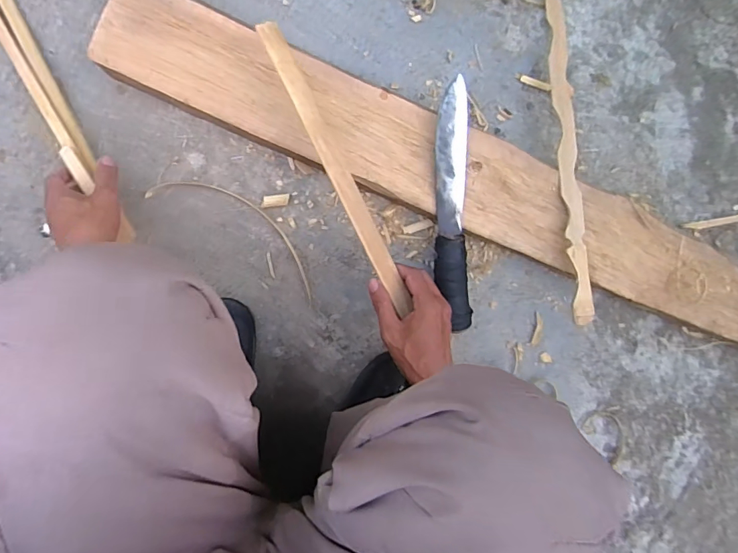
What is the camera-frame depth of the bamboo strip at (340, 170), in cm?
49.0
